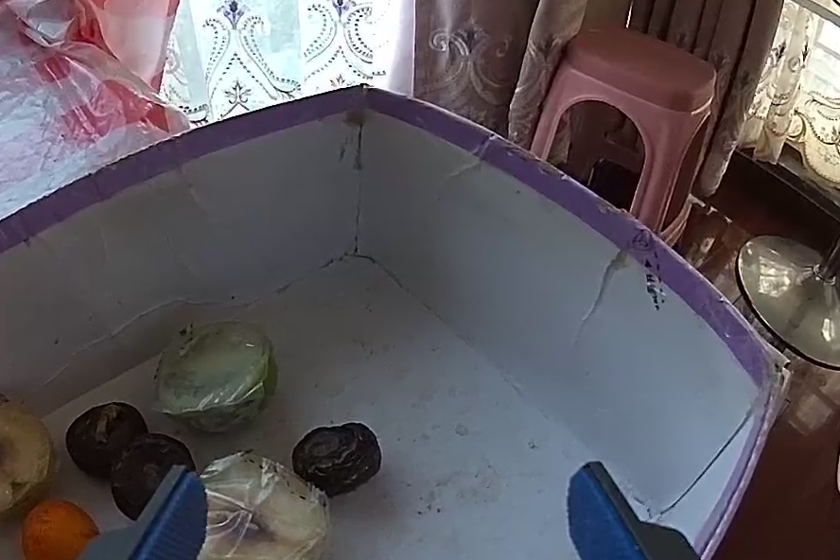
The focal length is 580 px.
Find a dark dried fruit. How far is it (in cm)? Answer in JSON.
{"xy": [336, 456], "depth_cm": 24.3}
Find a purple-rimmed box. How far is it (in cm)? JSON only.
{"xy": [441, 289], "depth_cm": 31.9}
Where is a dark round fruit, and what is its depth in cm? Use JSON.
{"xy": [152, 456], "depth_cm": 23.5}
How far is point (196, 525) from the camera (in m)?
0.103
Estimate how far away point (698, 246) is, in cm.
135.6
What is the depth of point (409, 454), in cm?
27.2
